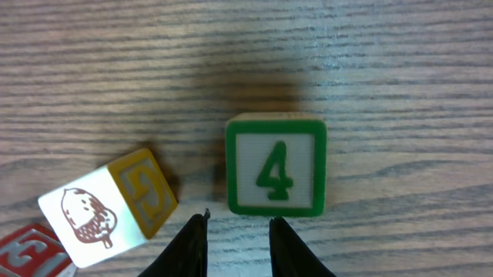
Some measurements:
Turned a quarter turn counterclockwise, would the number block at x=276, y=141 sit above the wooden cube at x=33, y=255 in the picture?
yes

Does moving the wooden cube at x=33, y=255 leftward, as the camera sees it, eat into the gap between it and the number block at x=276, y=141?
no

